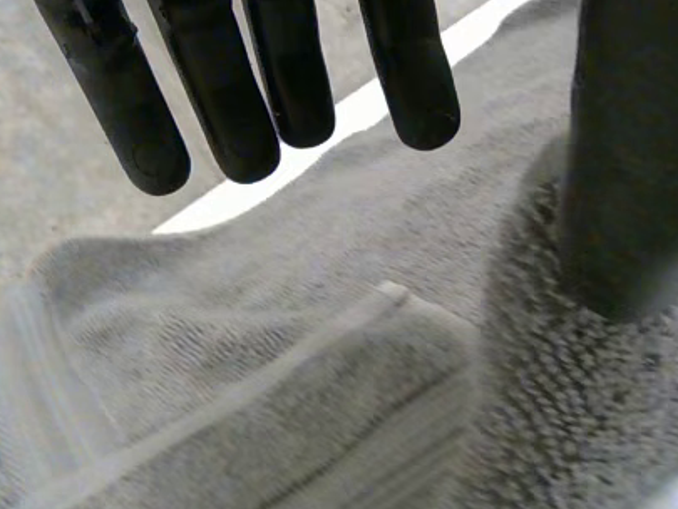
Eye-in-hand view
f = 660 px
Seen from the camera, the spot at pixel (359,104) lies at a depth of 66cm.
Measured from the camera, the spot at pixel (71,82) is 57cm away.
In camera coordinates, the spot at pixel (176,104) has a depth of 62cm.
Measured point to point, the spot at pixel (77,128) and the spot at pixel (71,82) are 4cm apart.
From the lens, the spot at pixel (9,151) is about 55cm away.
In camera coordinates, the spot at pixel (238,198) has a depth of 58cm.
